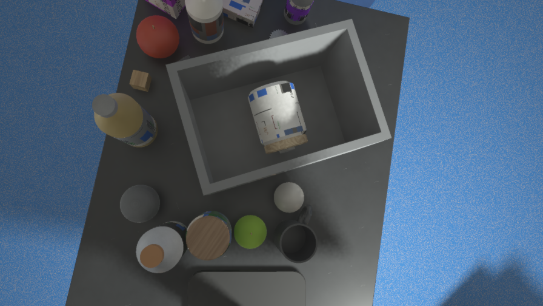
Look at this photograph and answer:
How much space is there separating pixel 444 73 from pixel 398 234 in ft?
2.494

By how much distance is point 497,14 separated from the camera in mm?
1668

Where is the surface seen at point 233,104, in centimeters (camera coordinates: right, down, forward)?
(-7.6, -9.6, 69.1)

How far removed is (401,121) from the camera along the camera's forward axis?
5.087ft

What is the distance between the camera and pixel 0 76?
4.513 feet

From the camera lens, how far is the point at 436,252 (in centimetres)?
150.2

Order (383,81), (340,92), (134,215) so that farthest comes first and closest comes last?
(383,81)
(340,92)
(134,215)

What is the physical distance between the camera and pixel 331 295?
2.215 ft

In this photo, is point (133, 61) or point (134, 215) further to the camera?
point (133, 61)

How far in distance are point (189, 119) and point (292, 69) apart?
0.871 feet

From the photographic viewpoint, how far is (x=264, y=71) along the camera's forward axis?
64.9 cm

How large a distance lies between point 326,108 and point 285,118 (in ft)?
0.603

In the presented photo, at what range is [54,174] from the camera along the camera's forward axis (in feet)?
4.457

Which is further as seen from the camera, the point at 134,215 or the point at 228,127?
the point at 228,127

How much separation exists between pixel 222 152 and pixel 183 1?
1.000ft

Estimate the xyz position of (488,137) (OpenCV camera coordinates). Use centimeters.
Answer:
(98.5, -7.0, 159.1)

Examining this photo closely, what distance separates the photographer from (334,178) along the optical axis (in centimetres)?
70.2

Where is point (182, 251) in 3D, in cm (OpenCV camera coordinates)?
(-13.7, 15.0, 53.7)

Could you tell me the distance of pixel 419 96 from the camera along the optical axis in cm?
157.4

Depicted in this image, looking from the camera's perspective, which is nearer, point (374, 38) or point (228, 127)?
point (228, 127)

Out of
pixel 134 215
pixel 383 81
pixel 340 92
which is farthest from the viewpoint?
pixel 383 81

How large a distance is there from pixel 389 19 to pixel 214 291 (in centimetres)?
66.1

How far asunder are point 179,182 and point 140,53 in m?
0.264
